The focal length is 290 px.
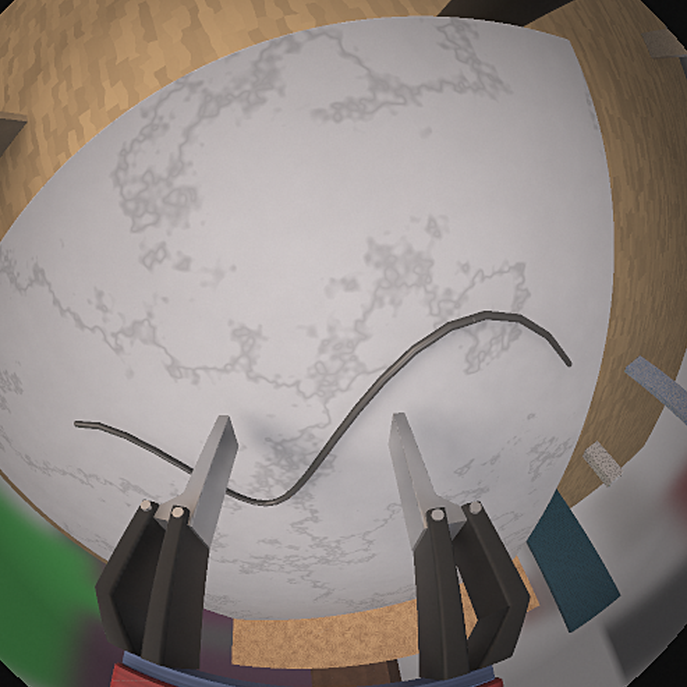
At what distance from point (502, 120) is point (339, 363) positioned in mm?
149

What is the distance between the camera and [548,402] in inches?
7.27

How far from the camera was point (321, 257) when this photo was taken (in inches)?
4.57

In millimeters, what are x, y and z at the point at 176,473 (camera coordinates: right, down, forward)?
(-118, 94, 166)

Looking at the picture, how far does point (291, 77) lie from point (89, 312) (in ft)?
0.489

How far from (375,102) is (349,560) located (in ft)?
1.292

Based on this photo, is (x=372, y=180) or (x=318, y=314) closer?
(x=372, y=180)

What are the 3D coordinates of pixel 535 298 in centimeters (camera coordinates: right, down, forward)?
(11.3, -2.5, 14.0)

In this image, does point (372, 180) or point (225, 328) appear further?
point (225, 328)

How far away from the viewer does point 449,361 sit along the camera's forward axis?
0.150 meters

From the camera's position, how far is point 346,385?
0.147 meters

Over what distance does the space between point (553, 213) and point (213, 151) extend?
0.172 meters

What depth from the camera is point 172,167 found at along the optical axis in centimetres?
8.8

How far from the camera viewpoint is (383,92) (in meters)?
0.086

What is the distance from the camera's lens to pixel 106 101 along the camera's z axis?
0.507m

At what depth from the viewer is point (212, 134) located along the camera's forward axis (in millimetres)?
85

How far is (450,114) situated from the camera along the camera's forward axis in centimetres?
9.2

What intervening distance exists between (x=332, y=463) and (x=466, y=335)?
0.372 ft

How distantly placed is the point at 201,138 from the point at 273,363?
4.26 inches

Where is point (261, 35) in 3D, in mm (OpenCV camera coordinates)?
(-256, -1040, 528)
